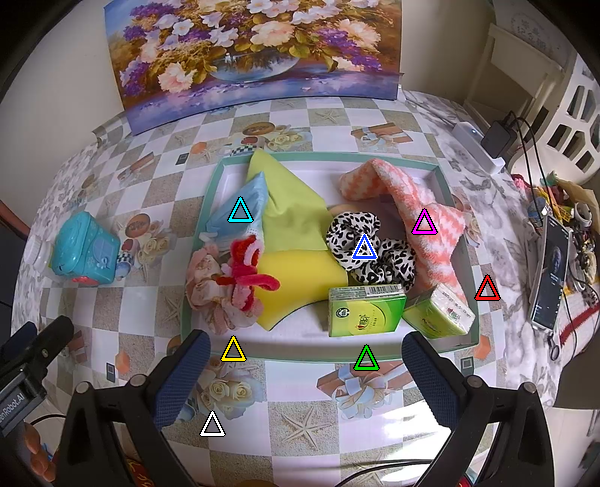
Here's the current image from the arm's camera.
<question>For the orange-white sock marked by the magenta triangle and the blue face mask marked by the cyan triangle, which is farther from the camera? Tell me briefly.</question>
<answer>The blue face mask is deeper.</answer>
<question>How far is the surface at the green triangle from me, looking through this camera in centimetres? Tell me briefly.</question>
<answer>Maybe 19.8 centimeters.</answer>
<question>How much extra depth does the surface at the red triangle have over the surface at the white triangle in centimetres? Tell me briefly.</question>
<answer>That's about 3.9 centimeters.</answer>
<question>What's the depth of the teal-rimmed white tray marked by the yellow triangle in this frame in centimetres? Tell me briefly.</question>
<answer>Roughly 20.8 centimeters.</answer>
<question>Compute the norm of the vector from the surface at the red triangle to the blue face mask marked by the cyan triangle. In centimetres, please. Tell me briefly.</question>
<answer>Around 30.0 centimeters.</answer>
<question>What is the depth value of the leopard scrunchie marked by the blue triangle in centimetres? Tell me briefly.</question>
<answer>Close to 19.3 centimeters.</answer>
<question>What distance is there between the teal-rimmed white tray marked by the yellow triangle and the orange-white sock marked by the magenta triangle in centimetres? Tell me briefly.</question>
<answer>The distance is about 20.7 centimeters.</answer>
